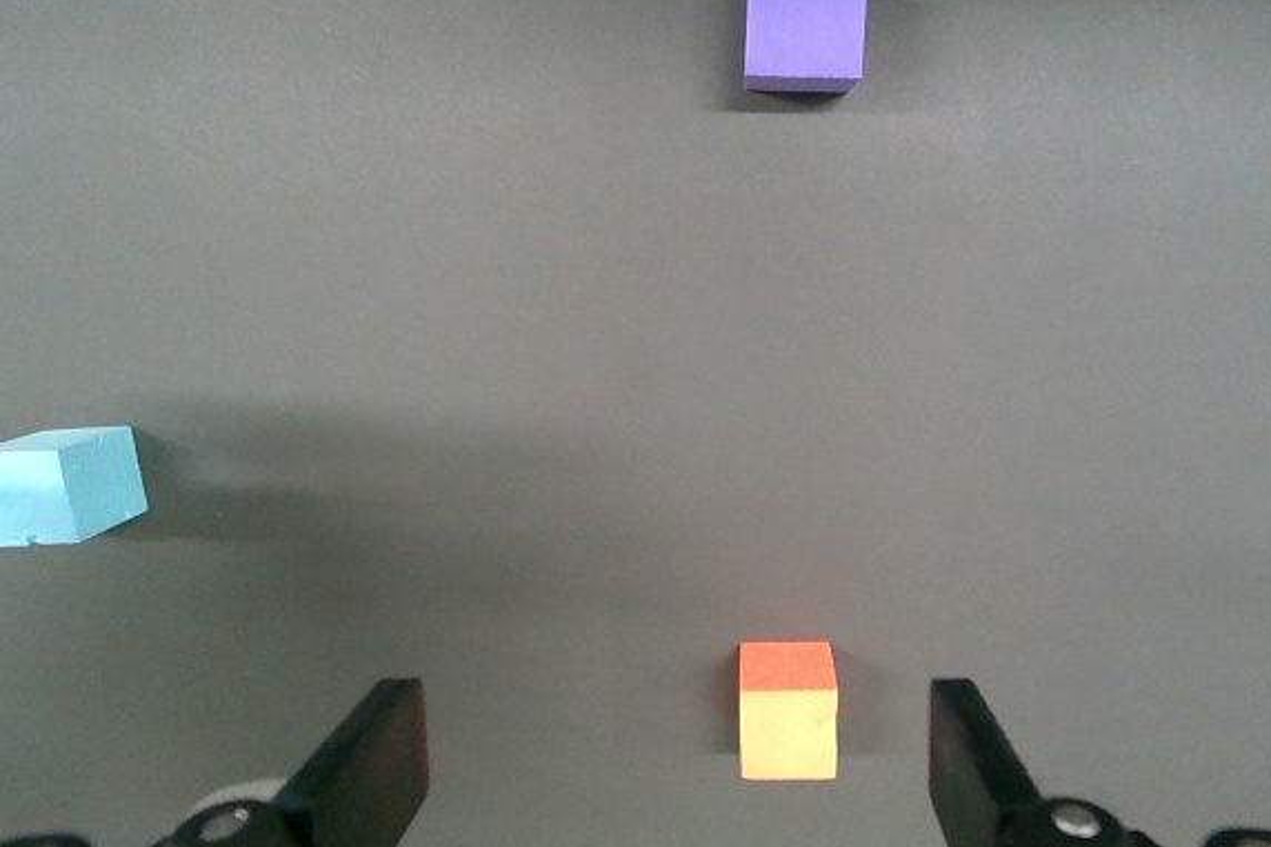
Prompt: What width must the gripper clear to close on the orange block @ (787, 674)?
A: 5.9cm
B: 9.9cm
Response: A: 5.9cm

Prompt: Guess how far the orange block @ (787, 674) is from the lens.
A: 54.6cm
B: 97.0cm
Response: A: 54.6cm

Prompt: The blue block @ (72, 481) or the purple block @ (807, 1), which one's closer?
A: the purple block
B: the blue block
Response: A: the purple block

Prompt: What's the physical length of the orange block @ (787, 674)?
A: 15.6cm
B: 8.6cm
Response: B: 8.6cm

